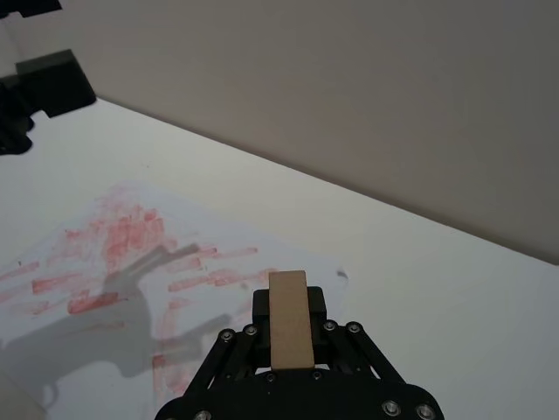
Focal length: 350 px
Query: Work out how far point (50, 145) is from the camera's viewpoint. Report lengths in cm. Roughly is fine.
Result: 48 cm
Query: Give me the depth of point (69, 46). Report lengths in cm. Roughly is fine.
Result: 53 cm
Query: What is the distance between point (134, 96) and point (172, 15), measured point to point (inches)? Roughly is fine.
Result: 7 in
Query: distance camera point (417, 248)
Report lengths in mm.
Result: 313 mm
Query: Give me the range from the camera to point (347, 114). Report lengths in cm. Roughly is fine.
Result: 34 cm
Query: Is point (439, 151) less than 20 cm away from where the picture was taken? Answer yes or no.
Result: no
